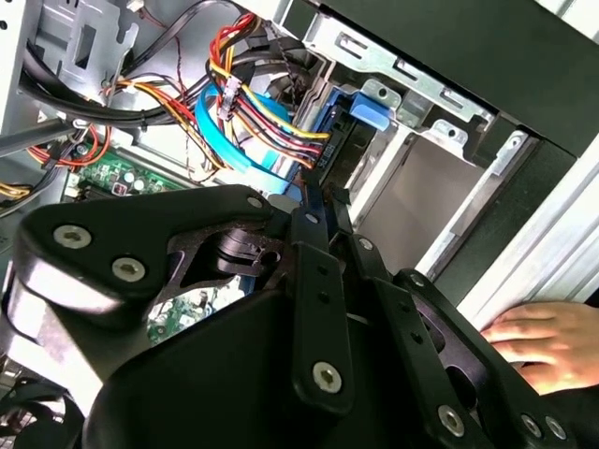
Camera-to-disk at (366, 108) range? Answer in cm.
The camera is 15.5 cm from the disk at (366, 108).
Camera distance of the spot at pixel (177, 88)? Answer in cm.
Estimated at 28.4 cm.
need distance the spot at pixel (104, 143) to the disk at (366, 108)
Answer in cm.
~22.9 cm
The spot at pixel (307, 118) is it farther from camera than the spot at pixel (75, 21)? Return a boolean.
false
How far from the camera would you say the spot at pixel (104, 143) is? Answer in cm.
I'd estimate 29.2 cm.
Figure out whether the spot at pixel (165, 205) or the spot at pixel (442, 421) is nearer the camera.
The spot at pixel (442, 421), I think.
